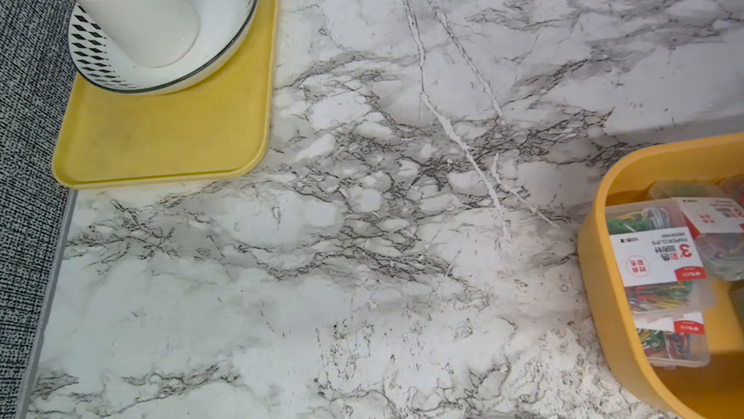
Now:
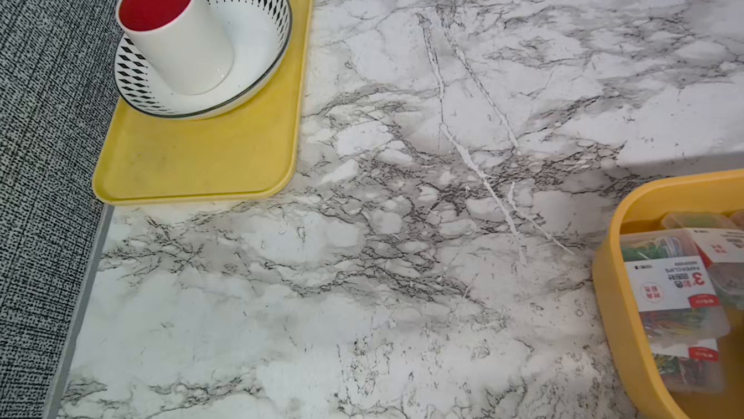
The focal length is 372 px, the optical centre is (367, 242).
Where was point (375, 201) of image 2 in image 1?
[353, 177]
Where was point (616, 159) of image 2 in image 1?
[604, 126]
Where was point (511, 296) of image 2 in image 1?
[494, 273]
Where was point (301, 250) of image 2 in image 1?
[276, 231]
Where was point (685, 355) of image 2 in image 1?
[670, 329]
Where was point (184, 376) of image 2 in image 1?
[158, 365]
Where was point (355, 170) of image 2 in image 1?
[332, 145]
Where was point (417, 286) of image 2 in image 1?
[397, 266]
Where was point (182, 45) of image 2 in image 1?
[139, 12]
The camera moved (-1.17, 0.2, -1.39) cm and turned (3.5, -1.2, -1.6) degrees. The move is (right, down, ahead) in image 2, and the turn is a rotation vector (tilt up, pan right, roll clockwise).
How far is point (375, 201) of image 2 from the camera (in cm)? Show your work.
In image 1: (353, 177)
Lens distortion: small
With the camera's turn undone = (353, 177) rotated by (-3.5, 1.2, 1.6) degrees = (362, 200)
Disparity in x = 362 - 375 = -13 px
Pixels from centre = 362 - 367 = -5 px
Depth = (focal length · move right - pixels from centre · move ahead) / disparity = (372 · (-1.17) - (-5) · (-1.39)) / (-13) = (-435.24 - 6.95) / (-13) = -442.19 / (-13) = 34.0 cm
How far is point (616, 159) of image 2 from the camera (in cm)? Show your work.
In image 1: (604, 126)
Lens distortion: small
With the camera's turn undone = (604, 126) rotated by (-3.5, 1.2, 1.6) degrees = (614, 156)
Disparity in y = 156 - 159 = -3 px, too small to triangulate
Depth by eye ≈ 32.8 cm
